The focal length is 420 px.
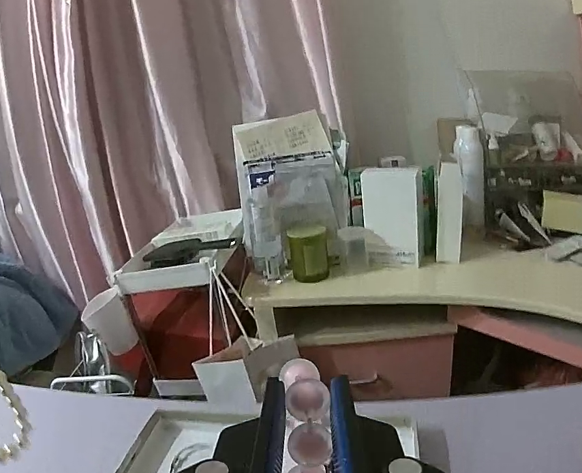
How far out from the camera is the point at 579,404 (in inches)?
14.22

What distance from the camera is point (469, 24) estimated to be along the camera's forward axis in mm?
926

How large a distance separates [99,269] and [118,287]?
1.602 feet

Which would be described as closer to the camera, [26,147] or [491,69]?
[491,69]

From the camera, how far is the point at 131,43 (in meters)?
1.001

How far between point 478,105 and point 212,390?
35.45 inches

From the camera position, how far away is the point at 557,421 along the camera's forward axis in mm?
349

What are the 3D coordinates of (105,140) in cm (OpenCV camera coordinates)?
(-49.6, -26.8, 103.4)

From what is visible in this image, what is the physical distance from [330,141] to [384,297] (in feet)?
1.189

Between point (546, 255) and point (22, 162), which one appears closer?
point (546, 255)

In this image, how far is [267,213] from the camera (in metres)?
0.768

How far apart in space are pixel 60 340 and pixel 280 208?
868mm

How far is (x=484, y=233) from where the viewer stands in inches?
35.19

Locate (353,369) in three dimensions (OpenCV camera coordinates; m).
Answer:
(0.124, 0.265, 0.804)

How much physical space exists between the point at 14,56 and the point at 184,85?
59.1 centimetres

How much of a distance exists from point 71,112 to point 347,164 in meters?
0.726

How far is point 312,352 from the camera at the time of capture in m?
0.795

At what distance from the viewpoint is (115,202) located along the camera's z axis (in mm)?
1100

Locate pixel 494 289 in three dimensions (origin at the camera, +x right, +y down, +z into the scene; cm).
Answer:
(35.6, 8.6, 67.2)

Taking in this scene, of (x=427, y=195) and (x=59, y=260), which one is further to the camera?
(x=59, y=260)

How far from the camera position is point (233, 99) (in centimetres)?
105.6

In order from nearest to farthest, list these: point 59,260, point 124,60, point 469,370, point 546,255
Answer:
1. point 546,255
2. point 469,370
3. point 124,60
4. point 59,260

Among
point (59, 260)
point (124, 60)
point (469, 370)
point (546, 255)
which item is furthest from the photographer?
point (59, 260)
